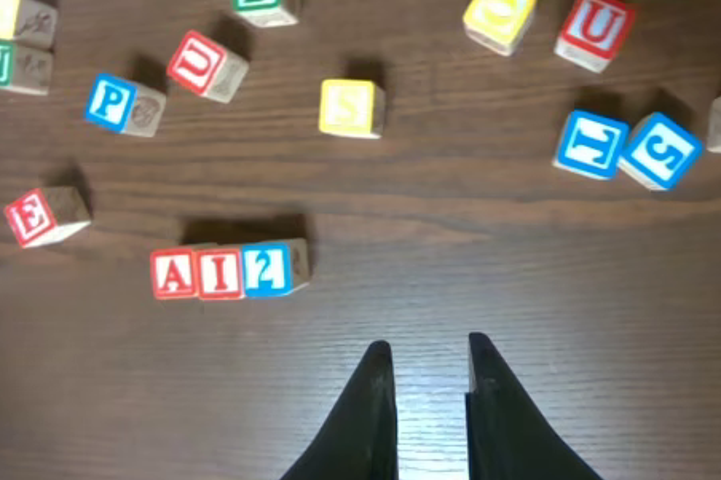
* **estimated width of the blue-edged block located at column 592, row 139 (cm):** 3
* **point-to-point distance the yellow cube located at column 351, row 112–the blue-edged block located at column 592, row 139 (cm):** 13
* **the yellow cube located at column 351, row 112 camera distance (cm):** 29
